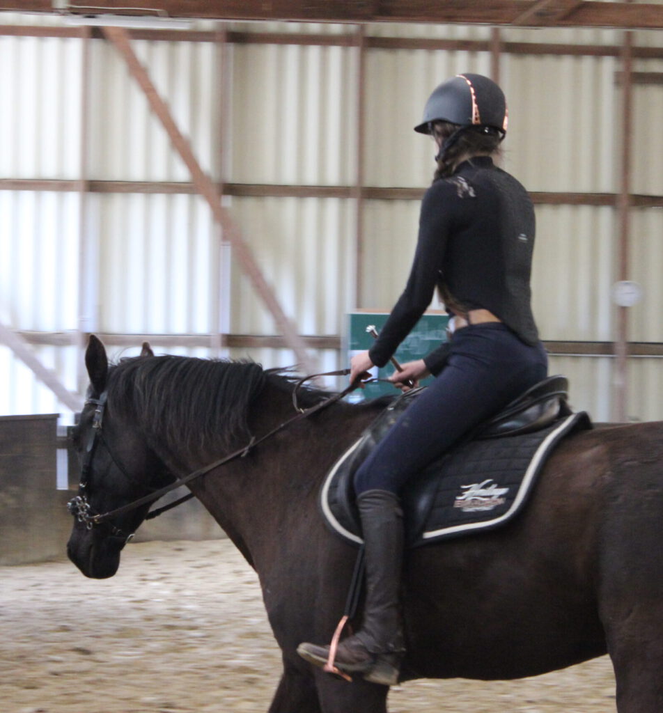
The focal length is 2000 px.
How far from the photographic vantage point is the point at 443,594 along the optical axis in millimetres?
5801

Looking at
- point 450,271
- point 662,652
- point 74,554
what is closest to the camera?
point 662,652

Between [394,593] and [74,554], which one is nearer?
[394,593]

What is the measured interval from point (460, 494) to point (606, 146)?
17168 millimetres

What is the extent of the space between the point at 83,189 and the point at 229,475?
1502 centimetres

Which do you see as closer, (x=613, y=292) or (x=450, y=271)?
(x=450, y=271)

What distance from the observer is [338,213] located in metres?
22.2

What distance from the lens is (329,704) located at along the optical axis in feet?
19.5

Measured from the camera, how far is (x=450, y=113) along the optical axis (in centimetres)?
602

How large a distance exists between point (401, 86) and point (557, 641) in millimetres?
16947

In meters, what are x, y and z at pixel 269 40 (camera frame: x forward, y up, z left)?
(21.83, 3.45, 0.67)

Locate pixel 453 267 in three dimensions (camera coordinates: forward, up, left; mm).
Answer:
(6012, 267, -367)

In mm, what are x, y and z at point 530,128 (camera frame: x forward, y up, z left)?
(22359, 2549, -2222)

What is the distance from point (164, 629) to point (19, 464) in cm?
429

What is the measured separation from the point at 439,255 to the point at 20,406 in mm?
16484

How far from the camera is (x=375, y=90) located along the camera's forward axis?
72.4 feet

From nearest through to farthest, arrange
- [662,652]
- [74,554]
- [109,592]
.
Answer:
[662,652] < [74,554] < [109,592]

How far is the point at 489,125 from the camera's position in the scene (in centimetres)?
606

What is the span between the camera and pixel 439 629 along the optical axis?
5.87 m

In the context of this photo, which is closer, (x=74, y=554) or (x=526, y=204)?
(x=526, y=204)

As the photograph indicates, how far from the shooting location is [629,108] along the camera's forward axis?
2217 cm

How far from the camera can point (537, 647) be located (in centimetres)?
563

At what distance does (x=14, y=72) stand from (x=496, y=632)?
1702 centimetres
